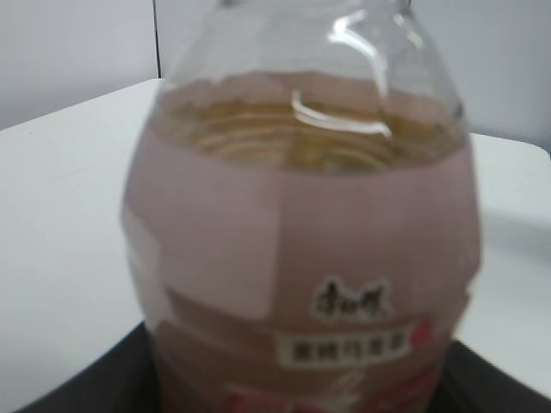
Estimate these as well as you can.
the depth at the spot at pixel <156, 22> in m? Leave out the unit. 0.681
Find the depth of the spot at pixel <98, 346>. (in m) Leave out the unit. 0.218
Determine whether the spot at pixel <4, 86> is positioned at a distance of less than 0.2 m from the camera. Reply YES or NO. NO
